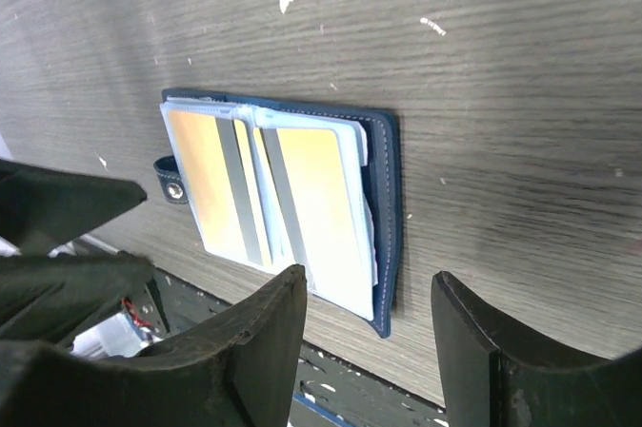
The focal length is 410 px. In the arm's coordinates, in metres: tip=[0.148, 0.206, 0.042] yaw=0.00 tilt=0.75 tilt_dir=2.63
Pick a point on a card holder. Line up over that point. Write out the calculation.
Card holder: pixel (381, 181)
Going straight down, the gripper lands at: (418, 239)
Offset right in the picture ≈ -0.015 m
Offset up in the picture ≈ 0.025 m
Picture right, in the arm's axes = (cos(yaw), sin(yaw)) = (cos(0.00), sin(0.00)) = (1.000, 0.000)
Picture up, in the arm's axes = (-sin(yaw), cos(yaw)) = (0.000, 1.000)
Move = offset right × picture right + offset up × picture up = -0.015 × (1.000, 0.000) + 0.025 × (0.000, 1.000) = (-0.015, 0.025) m
New position = tip + move = (0.148, 0.206) + (-0.015, 0.025) = (0.133, 0.231) m
Distance to move = √((-0.015)² + 0.025²) = 0.029 m
Lined up to begin with (within 0.02 m)? 0.029 ≥ 0.02, so no
